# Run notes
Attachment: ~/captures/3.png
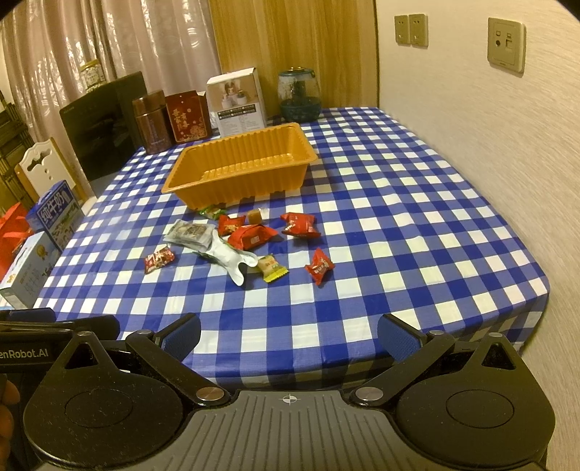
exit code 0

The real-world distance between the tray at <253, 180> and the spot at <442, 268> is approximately 33 cm.
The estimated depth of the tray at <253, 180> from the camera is 45 cm.
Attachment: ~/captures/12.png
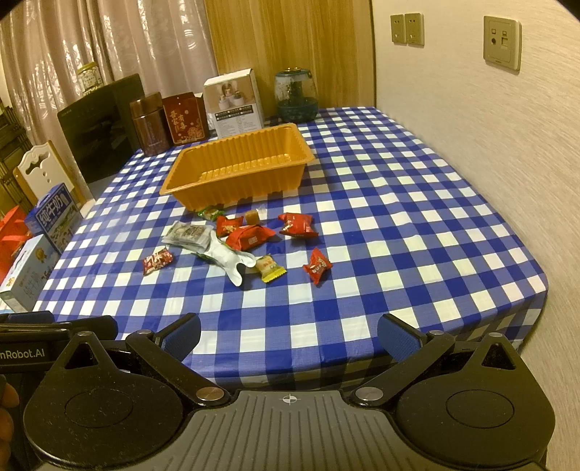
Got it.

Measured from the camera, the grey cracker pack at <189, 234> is 40 cm away.
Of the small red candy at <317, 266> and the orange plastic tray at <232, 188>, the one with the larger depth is the orange plastic tray.
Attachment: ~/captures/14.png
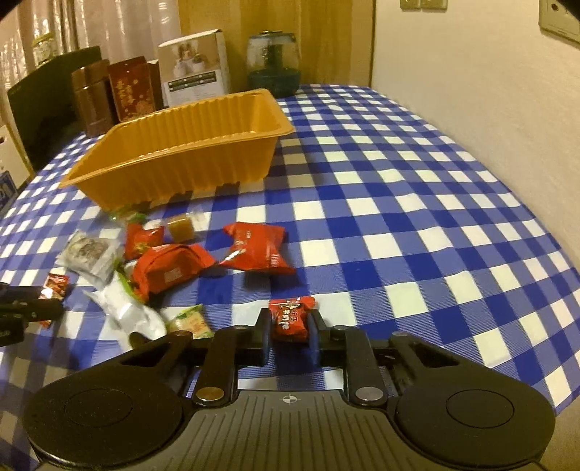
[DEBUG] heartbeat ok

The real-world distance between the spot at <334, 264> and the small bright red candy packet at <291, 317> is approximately 8 cm.
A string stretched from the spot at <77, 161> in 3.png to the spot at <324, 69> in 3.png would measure 205 cm.
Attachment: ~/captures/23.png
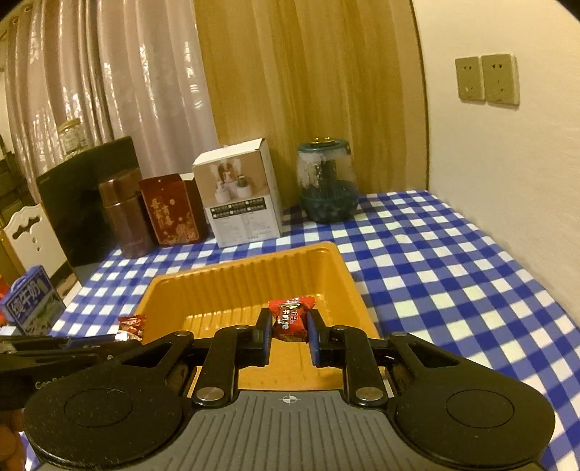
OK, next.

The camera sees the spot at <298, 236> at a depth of 53 cm.
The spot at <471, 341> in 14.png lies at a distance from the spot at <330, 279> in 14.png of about 12 cm.
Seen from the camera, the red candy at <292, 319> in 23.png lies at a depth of 14 cm.
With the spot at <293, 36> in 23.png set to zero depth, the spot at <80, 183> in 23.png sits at 20 cm.
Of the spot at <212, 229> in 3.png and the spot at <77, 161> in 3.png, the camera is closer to the spot at <212, 229> in 3.png.
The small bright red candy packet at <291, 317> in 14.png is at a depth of 15 cm.
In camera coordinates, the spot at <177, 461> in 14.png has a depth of 3 cm.
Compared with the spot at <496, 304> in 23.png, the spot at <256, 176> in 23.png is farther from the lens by 19 cm.
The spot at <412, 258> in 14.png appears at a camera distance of 21 cm.
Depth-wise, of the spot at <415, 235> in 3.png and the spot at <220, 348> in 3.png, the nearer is the spot at <220, 348> in 3.png.
